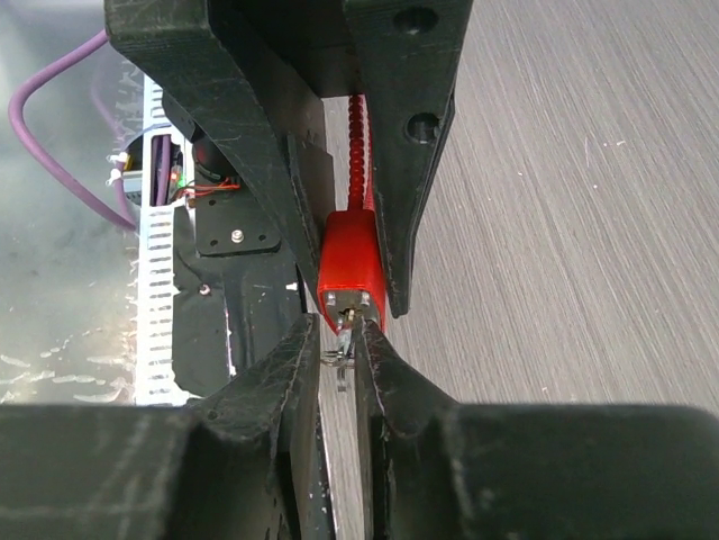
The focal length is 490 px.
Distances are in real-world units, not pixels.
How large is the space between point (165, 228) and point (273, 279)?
0.345ft

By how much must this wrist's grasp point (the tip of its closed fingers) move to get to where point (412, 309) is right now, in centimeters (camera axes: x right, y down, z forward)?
(5.1, 1.5, 25.1)

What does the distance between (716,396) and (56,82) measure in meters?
0.655

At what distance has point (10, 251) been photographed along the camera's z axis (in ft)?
1.277

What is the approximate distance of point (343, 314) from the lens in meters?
0.151

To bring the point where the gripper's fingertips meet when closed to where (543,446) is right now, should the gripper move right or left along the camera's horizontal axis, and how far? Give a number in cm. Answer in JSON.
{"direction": "right", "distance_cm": 2.0}

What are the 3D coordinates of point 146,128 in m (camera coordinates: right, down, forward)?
(-0.203, -0.134, 0.455)

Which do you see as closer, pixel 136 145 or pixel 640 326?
pixel 640 326

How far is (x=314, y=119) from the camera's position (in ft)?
0.522

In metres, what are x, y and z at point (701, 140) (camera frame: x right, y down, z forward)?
(0.351, -0.134, 0.506)

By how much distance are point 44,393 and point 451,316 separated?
31.4 cm

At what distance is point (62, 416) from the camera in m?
0.034

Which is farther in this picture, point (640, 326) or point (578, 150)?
point (578, 150)

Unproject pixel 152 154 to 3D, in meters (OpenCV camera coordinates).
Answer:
(-0.193, -0.107, 0.444)

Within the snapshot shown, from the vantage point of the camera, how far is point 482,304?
16.00 inches

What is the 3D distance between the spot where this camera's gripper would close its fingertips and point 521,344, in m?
0.284

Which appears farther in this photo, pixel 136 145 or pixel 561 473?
pixel 136 145

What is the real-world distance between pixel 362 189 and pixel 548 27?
1.693ft

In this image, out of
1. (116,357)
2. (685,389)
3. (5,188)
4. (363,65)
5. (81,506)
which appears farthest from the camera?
(5,188)

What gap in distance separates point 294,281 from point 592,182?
0.301 metres

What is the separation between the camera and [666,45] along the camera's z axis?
0.565m

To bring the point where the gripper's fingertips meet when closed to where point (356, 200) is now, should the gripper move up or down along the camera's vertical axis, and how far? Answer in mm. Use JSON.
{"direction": "up", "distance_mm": 41}

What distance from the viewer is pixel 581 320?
0.408 m

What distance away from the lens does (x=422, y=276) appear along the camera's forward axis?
0.414m

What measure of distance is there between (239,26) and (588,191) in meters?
0.437

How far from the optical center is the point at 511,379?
38.1cm

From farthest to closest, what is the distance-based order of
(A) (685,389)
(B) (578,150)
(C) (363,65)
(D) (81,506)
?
(B) (578,150) → (A) (685,389) → (C) (363,65) → (D) (81,506)
